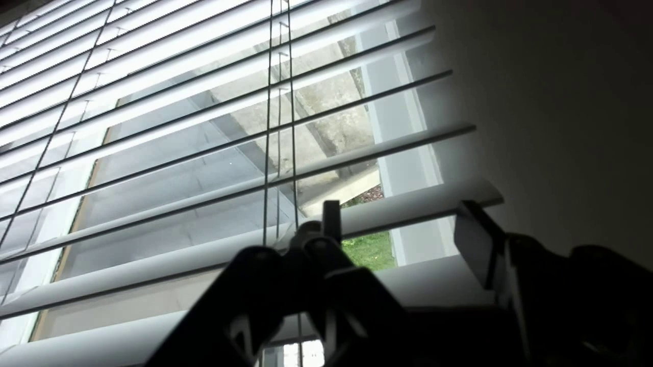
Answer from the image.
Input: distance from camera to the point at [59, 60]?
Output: 48.5 cm
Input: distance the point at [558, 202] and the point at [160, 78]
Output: 36.0 cm
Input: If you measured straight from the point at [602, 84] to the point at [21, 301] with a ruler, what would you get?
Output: 42.0 cm
